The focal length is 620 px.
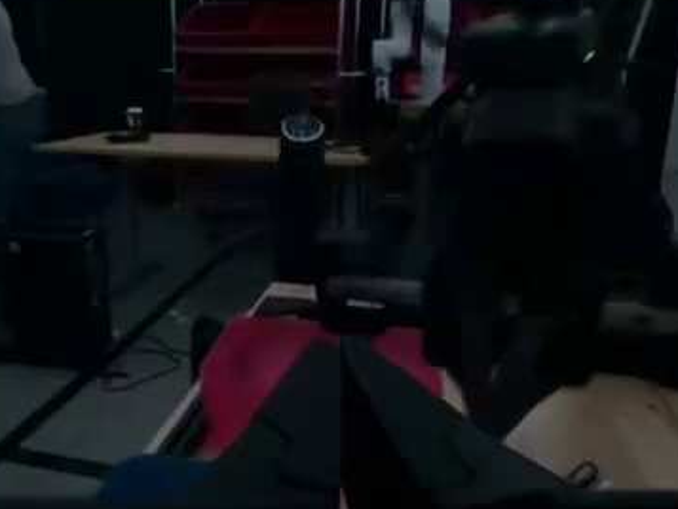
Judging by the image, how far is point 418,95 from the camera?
2628mm

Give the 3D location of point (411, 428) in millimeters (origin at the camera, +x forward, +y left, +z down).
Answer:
(71, -8, 20)

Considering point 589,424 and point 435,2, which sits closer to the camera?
point 589,424

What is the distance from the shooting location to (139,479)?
345mm

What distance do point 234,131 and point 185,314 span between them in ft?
4.716

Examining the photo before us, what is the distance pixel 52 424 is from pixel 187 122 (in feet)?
7.775

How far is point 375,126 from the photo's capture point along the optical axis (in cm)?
288.2

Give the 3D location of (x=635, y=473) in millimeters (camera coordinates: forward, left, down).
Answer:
(483, -223, 166)

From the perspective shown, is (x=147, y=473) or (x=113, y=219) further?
(x=113, y=219)

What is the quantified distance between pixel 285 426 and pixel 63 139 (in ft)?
11.081

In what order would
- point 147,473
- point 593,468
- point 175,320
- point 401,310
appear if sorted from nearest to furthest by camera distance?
point 401,310
point 147,473
point 593,468
point 175,320

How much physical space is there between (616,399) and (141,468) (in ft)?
1.452

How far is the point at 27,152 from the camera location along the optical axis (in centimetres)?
253.2

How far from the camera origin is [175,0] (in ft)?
12.213

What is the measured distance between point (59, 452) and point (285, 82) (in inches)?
99.50

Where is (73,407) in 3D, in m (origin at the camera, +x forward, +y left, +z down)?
(2.063, 0.929, 0.534)

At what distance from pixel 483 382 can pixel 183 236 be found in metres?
3.728

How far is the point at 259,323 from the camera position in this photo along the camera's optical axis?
0.566 metres

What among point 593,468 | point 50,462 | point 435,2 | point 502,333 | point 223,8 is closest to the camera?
point 502,333

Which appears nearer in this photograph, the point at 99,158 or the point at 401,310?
the point at 401,310

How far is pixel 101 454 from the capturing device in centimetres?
181.8

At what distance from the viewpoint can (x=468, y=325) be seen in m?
0.252

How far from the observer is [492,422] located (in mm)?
224
